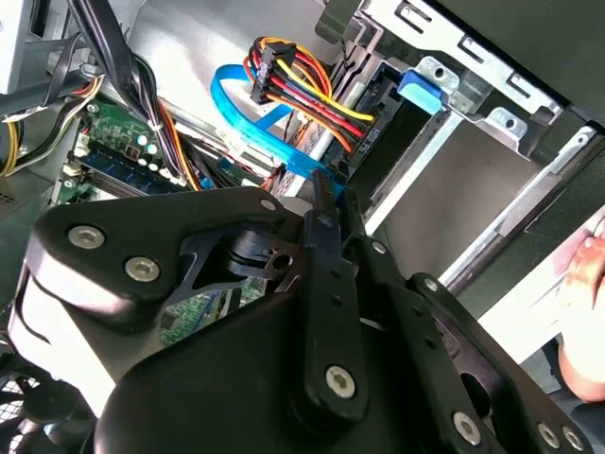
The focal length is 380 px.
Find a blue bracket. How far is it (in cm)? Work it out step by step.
Pixel: (421, 92)
Endpoints: (403, 80), (442, 105)
Span in pixels = sqrt((442 - 403)**2 + (105 - 80)**2) = 46 px
Real span ~ 1.7 cm
Distance = focal length * real span / span in pixels = 380 * 1.7 / 46 = 14.0 cm
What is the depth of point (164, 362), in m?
0.064
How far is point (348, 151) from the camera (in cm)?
15.5
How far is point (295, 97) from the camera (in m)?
0.146
